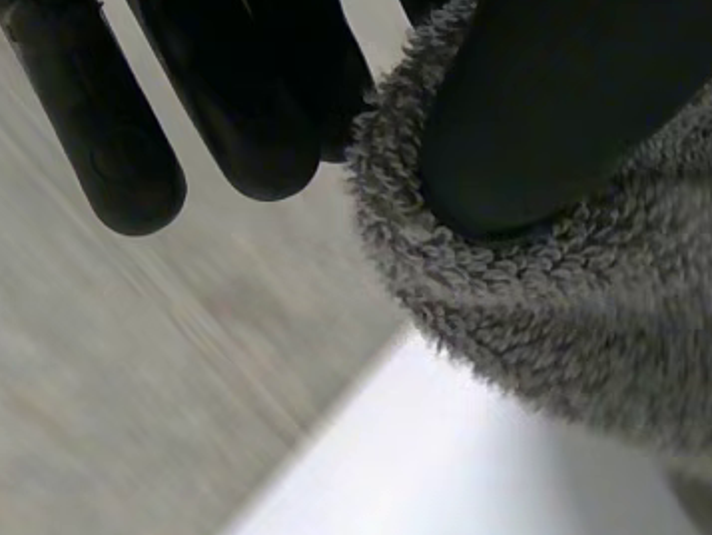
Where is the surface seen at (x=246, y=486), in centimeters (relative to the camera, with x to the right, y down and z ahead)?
(-7.3, 14.5, 53.4)

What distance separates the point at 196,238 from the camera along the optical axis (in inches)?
21.24

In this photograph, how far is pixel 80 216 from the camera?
1.667 ft

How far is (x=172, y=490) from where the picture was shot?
0.51m

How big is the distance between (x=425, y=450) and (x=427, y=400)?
5.3 centimetres

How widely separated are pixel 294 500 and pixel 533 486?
20.4 cm

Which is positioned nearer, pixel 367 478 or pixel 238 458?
pixel 367 478

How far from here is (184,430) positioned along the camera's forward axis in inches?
20.50

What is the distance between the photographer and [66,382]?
0.49 metres

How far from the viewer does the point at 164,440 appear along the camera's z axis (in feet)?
1.69

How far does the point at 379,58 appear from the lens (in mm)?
625

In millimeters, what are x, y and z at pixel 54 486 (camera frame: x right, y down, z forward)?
(-182, 131, 483)

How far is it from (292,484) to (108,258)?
0.19 m

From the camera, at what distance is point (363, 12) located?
0.62m

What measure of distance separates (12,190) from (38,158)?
0.03 metres

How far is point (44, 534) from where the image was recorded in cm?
47.7

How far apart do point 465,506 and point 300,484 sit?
0.591 ft

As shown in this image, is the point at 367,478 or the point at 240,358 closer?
the point at 367,478

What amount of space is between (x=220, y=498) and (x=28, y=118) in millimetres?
277

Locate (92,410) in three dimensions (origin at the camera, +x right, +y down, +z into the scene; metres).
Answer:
(-0.165, 0.089, 0.497)
